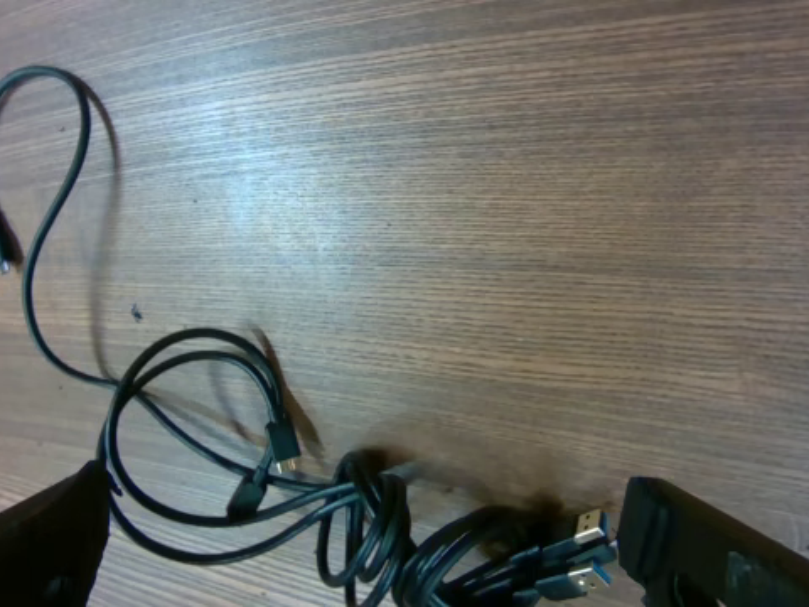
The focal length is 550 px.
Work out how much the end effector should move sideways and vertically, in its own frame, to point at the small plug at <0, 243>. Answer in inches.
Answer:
left: 10.4 and down: 2.0
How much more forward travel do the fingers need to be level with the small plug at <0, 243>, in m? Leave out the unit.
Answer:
0.291
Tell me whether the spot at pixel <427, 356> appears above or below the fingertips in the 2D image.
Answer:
above
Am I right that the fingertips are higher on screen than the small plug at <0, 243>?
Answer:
no
